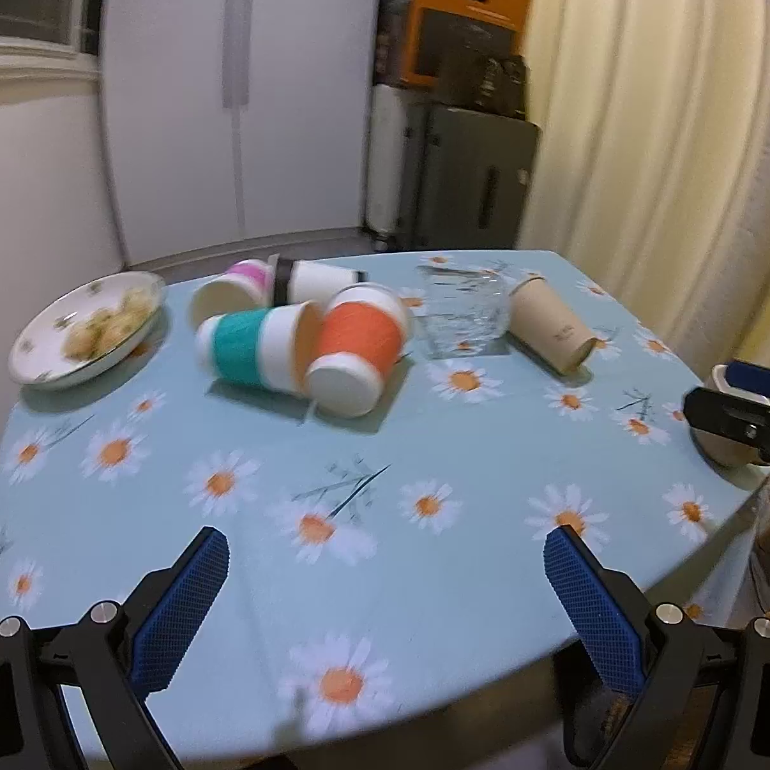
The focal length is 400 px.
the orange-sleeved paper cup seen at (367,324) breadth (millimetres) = 59
